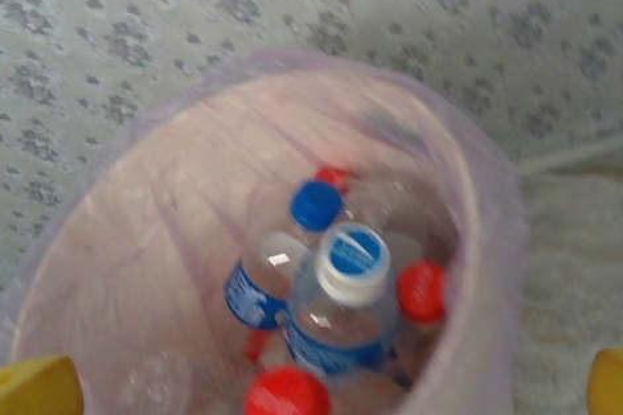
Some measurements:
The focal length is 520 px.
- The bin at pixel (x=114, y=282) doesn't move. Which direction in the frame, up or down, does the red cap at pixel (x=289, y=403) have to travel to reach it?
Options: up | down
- up
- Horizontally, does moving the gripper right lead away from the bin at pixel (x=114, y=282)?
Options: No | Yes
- Yes
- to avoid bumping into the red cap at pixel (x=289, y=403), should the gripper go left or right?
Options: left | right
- right
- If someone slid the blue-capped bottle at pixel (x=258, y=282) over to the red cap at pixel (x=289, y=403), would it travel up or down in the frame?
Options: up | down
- down
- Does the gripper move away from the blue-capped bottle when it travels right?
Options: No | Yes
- Yes
